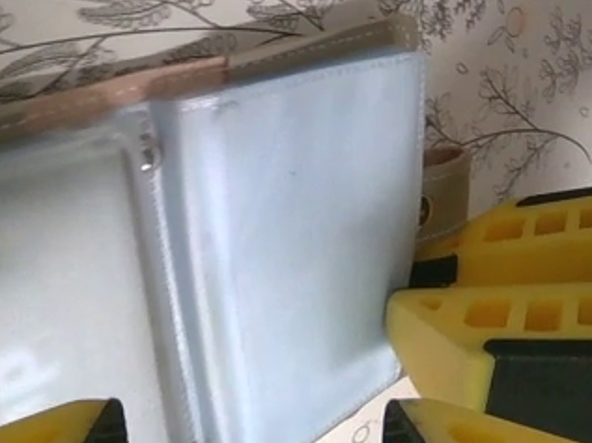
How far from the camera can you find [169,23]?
138mm

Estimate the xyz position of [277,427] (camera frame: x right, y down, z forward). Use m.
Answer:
(-0.005, 0.048, 0.176)

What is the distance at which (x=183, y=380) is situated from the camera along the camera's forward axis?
152 millimetres

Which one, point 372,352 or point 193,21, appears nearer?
point 193,21

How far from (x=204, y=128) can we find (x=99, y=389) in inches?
2.09

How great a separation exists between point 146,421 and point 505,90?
0.145 metres

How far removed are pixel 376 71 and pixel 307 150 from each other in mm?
24

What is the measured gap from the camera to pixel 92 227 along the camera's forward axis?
0.418 feet

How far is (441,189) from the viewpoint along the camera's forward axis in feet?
0.618

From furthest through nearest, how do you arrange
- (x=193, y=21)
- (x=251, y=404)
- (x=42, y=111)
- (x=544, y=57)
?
1. (x=544, y=57)
2. (x=251, y=404)
3. (x=193, y=21)
4. (x=42, y=111)

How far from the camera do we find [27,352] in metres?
0.125

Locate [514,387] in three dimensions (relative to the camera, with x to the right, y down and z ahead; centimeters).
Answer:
(4.5, 3.4, 15.8)

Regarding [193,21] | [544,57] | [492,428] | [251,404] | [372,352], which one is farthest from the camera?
[544,57]

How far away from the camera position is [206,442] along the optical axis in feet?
0.532

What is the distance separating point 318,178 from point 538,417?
68mm

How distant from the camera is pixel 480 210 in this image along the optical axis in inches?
9.04

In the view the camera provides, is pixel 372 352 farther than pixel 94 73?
Yes

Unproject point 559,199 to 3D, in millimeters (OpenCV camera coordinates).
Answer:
(70, -6, 200)

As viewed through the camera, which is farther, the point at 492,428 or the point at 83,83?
the point at 83,83

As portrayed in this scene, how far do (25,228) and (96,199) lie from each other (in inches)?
0.53

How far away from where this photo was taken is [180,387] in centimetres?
15.1

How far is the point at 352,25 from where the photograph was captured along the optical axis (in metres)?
0.171
